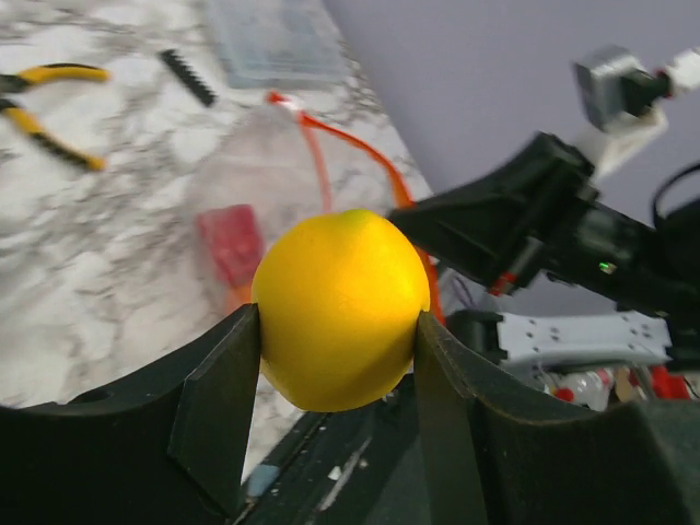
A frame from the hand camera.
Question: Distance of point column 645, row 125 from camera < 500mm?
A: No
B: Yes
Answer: B

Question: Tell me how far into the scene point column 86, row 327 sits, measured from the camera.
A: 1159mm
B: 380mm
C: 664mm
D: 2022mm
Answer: B

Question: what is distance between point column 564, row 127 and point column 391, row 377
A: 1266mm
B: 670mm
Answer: B

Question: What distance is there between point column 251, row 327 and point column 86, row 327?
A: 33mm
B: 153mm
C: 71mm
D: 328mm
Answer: D

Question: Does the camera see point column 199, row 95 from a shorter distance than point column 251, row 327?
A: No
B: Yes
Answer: A

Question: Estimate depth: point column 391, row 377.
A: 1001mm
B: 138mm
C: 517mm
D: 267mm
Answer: B

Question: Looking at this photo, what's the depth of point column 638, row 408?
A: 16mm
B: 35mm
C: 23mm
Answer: B

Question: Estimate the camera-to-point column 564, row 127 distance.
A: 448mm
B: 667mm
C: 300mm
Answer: B

